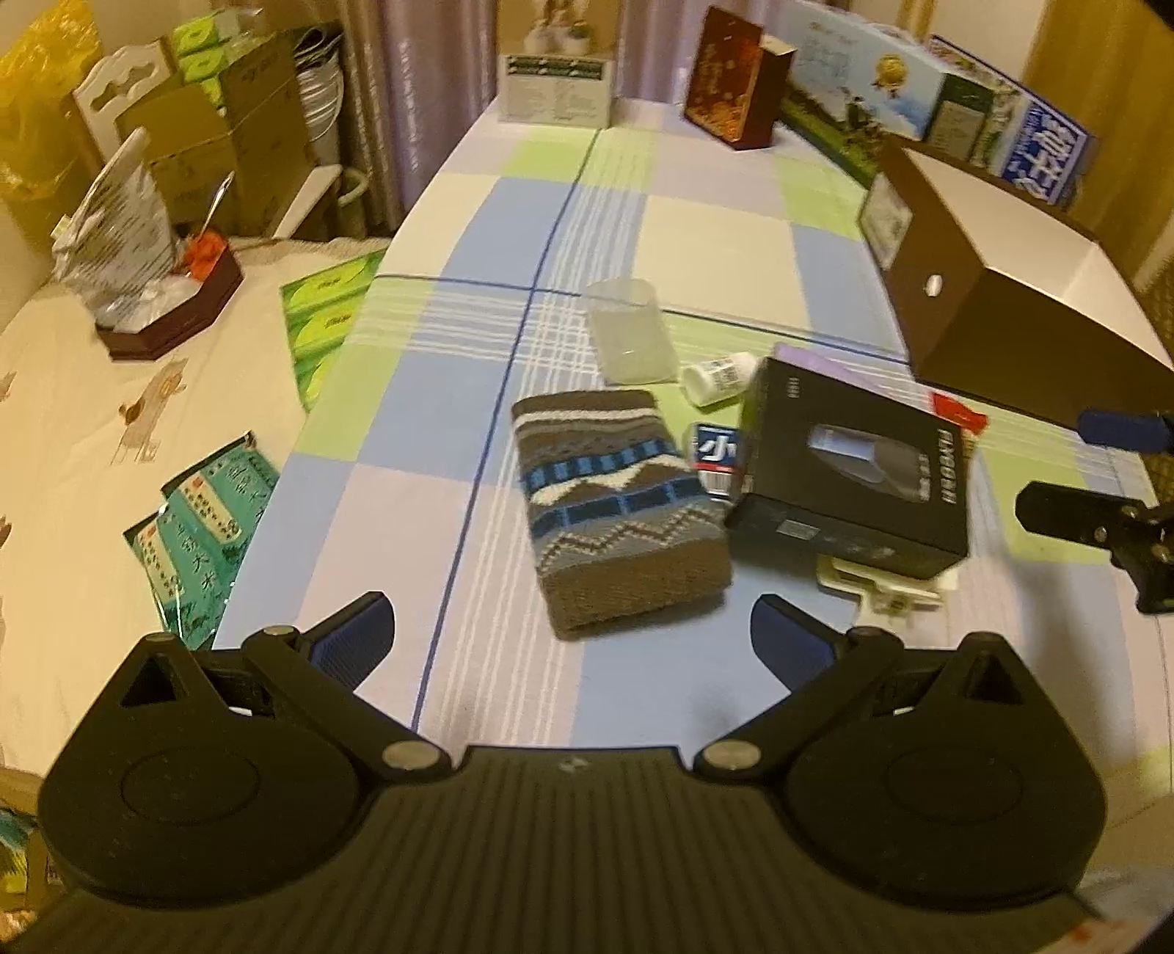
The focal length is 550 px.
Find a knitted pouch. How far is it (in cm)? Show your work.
Position in the image: (625, 528)
Opposite edges: (528, 517), (701, 487)
Apparent size = √((701 - 528)² + (517 - 487)²) = 176 px
Real size ≈ 8.7 cm
Depth = focal length × real size / apparent size = 550 × 8.7 / 176 = 27.2 cm
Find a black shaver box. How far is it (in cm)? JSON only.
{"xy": [858, 475], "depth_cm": 23.1}
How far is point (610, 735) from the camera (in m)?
0.232
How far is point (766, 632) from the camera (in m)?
0.127
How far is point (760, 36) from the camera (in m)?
0.432
